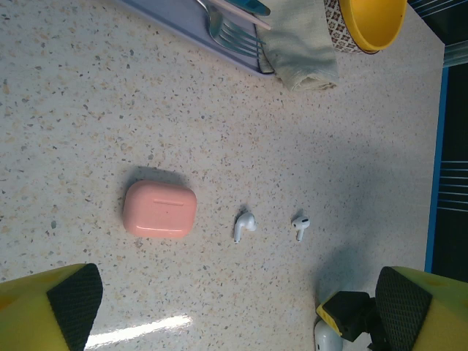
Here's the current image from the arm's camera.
Q1. I'm curious, is the pink rounded charging case at <159, 210> narrower than 12cm?
A. No
B. Yes
A1. B

Q2. The yellow bowl at <374, 21> is fixed. To meet it, should the pink rounded charging case at <159, 210> go farther from the camera or closer to the camera? Choose one of those two.
A. farther
B. closer
A2. A

Q3. The yellow bowl at <374, 21> is where the tiny white stemmed earbud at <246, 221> has to end up. Which way does it move, left or right?
A. left
B. right
A3. B

